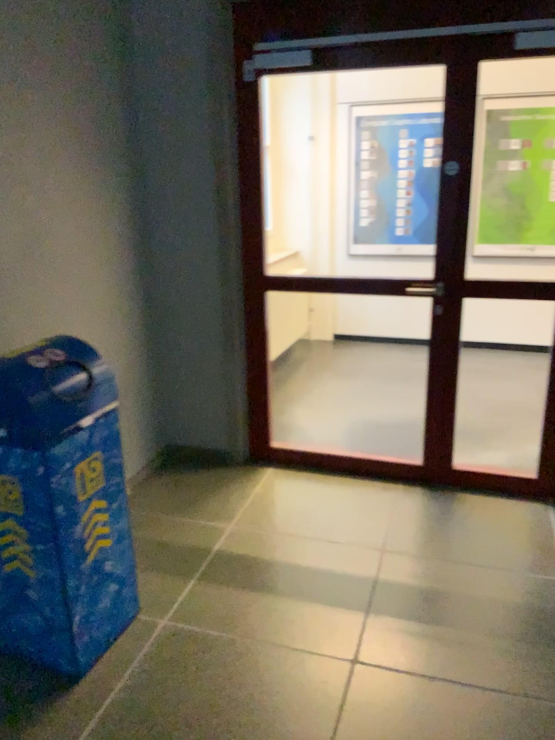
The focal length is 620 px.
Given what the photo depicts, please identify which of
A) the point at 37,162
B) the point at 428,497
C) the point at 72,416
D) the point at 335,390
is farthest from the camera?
the point at 335,390

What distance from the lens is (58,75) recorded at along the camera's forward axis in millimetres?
2527

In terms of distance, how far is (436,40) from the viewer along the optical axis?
271 centimetres

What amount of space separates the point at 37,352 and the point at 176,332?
153cm

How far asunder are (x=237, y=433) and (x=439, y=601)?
1523 mm

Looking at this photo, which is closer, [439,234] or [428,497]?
[439,234]

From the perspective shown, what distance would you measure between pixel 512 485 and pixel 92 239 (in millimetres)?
2367

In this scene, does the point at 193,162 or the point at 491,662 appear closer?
the point at 491,662

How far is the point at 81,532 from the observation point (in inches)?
79.2

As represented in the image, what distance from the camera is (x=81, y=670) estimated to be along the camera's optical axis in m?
2.11

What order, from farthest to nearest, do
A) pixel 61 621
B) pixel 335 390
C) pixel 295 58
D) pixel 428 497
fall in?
pixel 335 390 → pixel 428 497 → pixel 295 58 → pixel 61 621

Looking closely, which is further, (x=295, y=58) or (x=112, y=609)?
(x=295, y=58)

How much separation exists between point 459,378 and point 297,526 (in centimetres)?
234

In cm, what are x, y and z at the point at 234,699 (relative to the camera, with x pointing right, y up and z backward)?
(-13, -108, -199)

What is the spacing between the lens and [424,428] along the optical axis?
10.5ft

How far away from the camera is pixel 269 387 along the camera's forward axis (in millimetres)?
4734

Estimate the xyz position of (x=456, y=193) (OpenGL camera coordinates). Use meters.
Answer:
(0.83, 0.77, -2.87)

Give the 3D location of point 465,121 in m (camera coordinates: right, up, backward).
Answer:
(0.84, 1.07, -2.78)

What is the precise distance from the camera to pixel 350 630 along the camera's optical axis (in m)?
2.28

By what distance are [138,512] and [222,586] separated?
2.50ft

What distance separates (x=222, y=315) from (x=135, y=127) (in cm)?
105

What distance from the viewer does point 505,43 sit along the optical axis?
264 centimetres

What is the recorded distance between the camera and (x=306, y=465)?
11.5 ft
